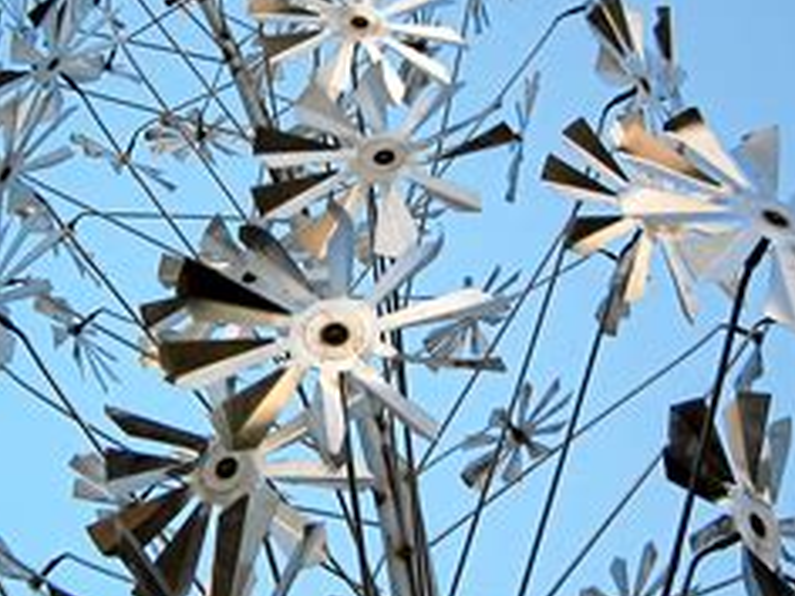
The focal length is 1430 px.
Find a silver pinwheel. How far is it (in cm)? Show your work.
Location: (311, 324)
Edges: (163, 341), (486, 304)
Apparent size = √((486 - 163)² + (341 - 304)²) = 325 px
True size ≈ 47.0 cm
Distance = focal length · true size / apparent size = 1430 · 47.0 / 325 = 206.8 cm
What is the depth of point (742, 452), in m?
2.188
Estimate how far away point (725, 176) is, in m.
2.097
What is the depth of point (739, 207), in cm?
205.4
